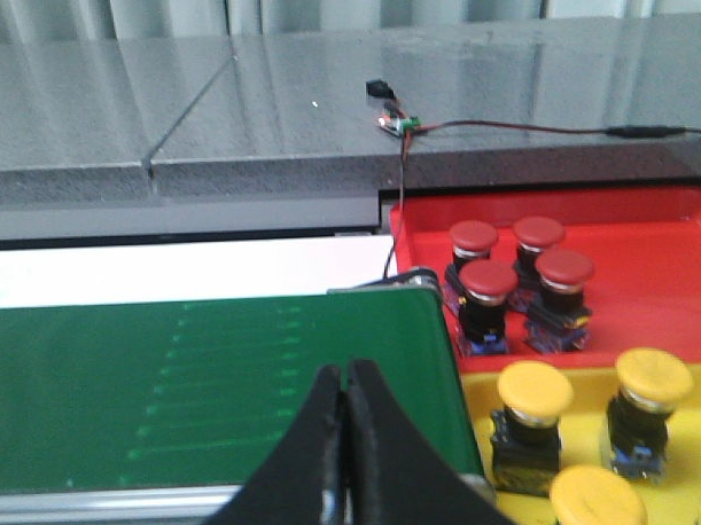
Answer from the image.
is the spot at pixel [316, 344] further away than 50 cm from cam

no

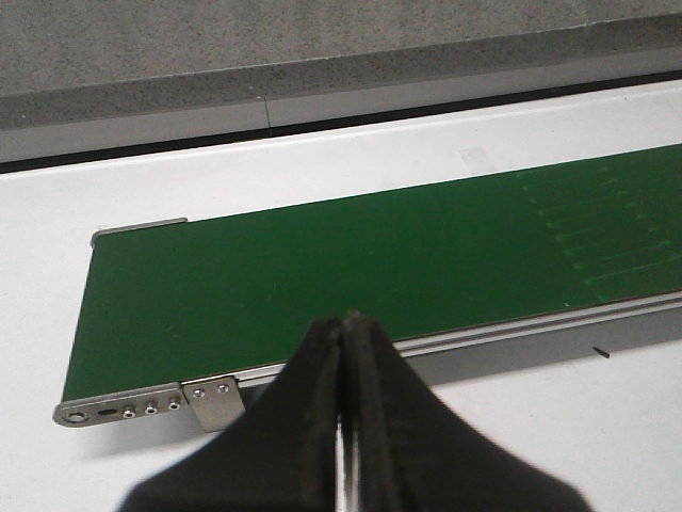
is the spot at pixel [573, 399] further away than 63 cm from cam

no

